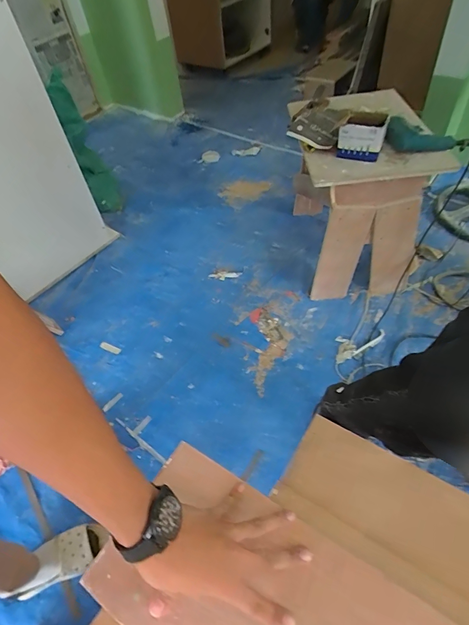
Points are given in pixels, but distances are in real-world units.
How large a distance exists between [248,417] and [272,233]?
3.096 feet

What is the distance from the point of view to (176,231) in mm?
1856

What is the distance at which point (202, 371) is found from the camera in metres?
1.323

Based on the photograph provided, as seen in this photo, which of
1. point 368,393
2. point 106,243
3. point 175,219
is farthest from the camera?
point 175,219

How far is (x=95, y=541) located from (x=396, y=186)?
135.8 centimetres

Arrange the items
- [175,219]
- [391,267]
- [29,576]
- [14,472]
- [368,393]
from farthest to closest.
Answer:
1. [175,219]
2. [391,267]
3. [14,472]
4. [29,576]
5. [368,393]

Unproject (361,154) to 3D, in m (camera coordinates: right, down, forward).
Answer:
(0.403, -0.499, 1.166)

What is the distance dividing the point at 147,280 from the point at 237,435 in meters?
0.824

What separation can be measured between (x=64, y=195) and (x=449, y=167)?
1.428 meters

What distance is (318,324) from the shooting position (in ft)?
4.750

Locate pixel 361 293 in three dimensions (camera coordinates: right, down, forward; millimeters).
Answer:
(525, -78, 1525)

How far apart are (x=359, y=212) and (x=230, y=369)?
28.05 inches

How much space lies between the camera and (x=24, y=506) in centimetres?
112.5

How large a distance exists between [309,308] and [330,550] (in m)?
1.153

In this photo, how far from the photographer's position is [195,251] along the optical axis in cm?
173.7

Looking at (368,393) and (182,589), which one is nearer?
(182,589)

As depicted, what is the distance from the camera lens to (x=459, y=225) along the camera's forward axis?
5.973 feet

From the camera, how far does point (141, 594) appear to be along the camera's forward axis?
389mm

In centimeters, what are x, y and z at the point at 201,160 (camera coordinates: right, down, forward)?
(-19.5, -91.4, 220.9)

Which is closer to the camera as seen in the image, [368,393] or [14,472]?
[368,393]

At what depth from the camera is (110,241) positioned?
5.716 feet

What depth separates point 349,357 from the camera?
1.305 meters

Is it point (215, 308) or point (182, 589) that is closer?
point (182, 589)
